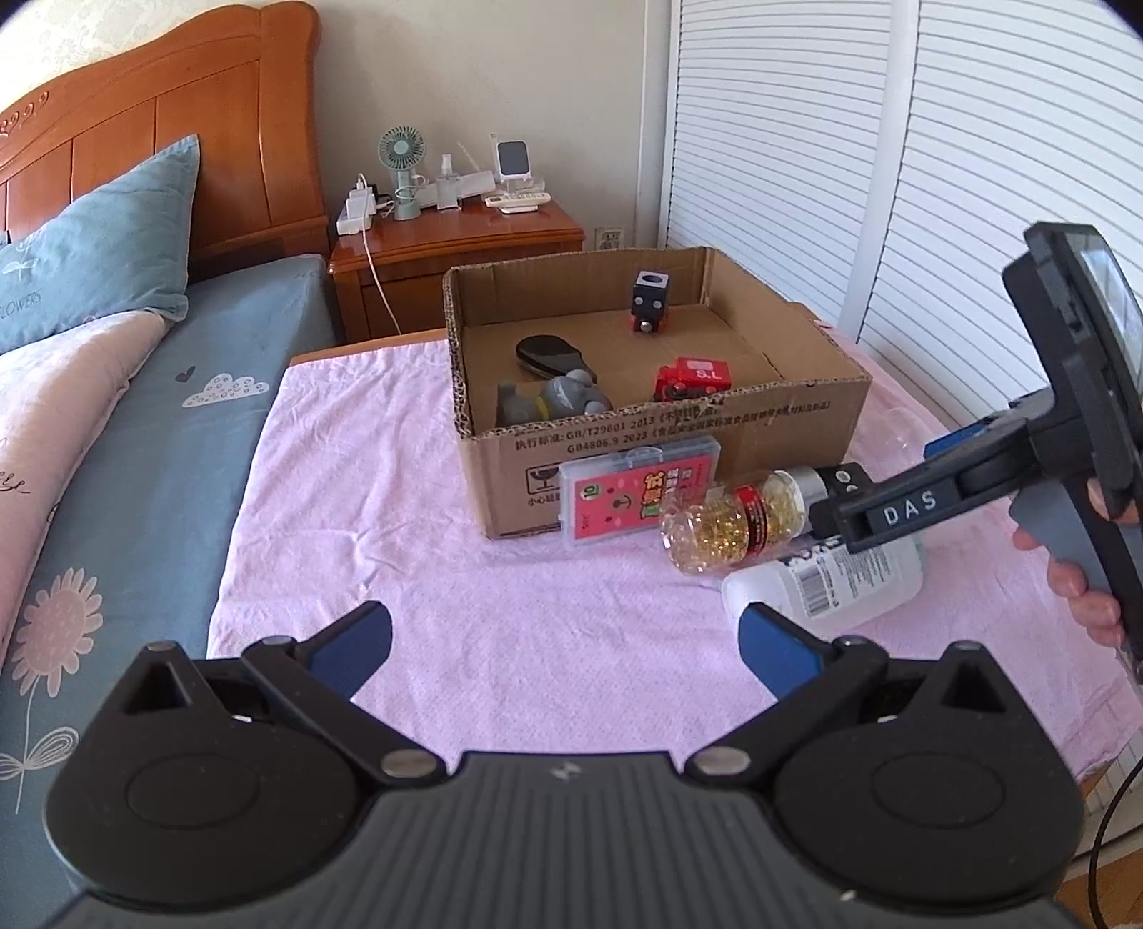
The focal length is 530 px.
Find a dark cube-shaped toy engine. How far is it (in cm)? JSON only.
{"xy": [649, 295], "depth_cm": 41.6}
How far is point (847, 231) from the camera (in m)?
0.681
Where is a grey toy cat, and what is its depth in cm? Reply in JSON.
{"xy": [573, 394], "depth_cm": 30.9}
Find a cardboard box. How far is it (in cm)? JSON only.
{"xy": [791, 408], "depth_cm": 28.6}
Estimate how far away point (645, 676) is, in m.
0.240
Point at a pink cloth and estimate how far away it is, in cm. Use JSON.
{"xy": [537, 643], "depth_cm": 25.5}
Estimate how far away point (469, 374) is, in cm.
40.2
